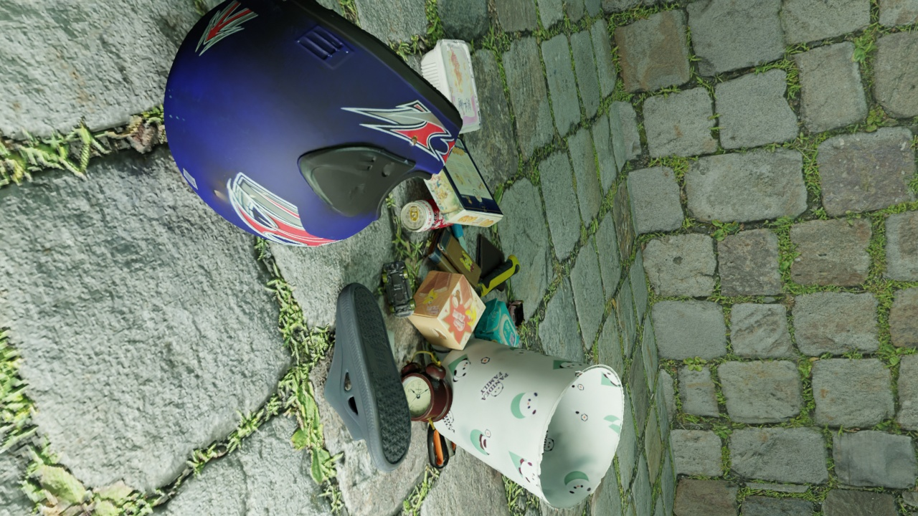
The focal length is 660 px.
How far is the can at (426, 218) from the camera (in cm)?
115.4
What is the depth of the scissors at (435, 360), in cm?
113.6
